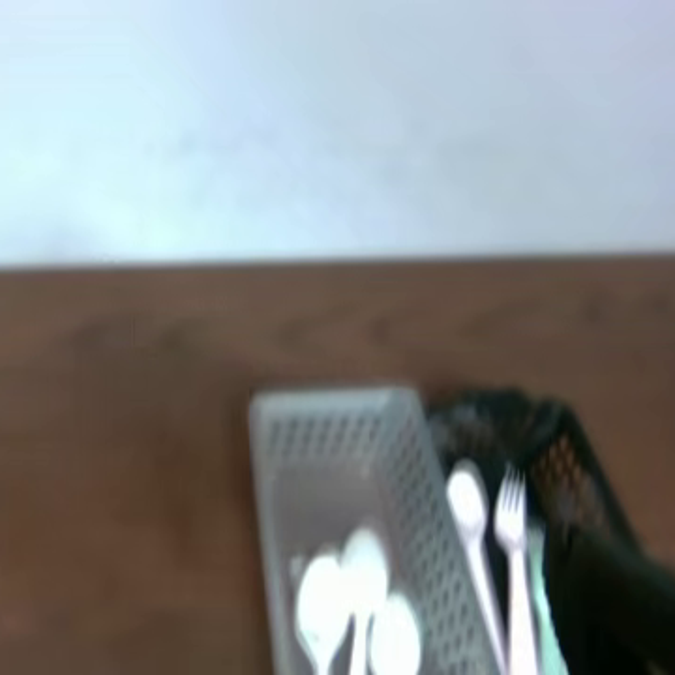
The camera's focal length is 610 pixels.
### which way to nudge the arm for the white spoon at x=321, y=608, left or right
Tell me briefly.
Right, I think.

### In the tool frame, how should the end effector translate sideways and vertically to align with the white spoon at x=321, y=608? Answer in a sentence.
It's 4.9 cm right and 29.5 cm down.

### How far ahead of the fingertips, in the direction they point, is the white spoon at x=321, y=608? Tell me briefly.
23.6 cm or so.

